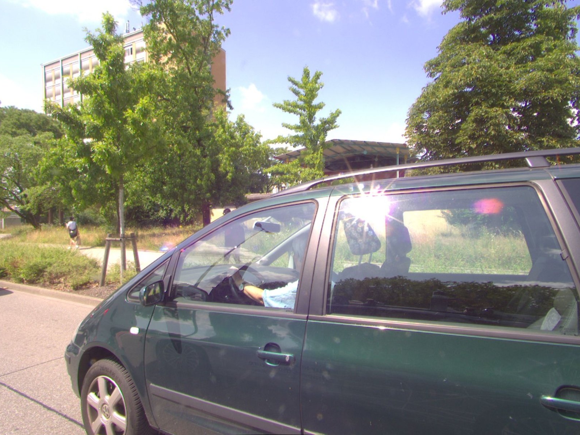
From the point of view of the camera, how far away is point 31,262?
881 centimetres

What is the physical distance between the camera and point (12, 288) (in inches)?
333

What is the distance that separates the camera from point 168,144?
842cm

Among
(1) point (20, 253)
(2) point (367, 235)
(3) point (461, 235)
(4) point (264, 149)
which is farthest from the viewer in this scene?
(4) point (264, 149)

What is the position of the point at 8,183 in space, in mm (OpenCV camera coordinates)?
(-21965, -2577, 26952)

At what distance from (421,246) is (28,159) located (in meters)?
32.2

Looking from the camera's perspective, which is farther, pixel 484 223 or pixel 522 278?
pixel 522 278

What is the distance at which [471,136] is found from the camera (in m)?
13.5

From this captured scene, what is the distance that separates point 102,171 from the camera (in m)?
7.49

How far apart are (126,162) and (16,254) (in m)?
4.43

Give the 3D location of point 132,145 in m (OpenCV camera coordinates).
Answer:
(-3.31, -1.46, 7.35)

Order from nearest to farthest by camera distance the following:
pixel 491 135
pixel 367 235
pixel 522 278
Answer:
pixel 367 235 → pixel 522 278 → pixel 491 135

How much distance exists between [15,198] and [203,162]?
20.9 meters

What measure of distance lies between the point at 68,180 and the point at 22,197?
15.2 meters

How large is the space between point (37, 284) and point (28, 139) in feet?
87.1

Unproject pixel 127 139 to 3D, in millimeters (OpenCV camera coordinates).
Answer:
(-3432, -1592, 7400)

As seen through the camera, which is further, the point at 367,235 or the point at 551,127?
the point at 551,127

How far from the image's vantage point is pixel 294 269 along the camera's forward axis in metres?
3.39

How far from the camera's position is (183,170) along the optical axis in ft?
64.8

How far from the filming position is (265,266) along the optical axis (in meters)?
3.51

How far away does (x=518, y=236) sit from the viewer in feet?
4.56

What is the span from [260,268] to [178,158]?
17.0 m
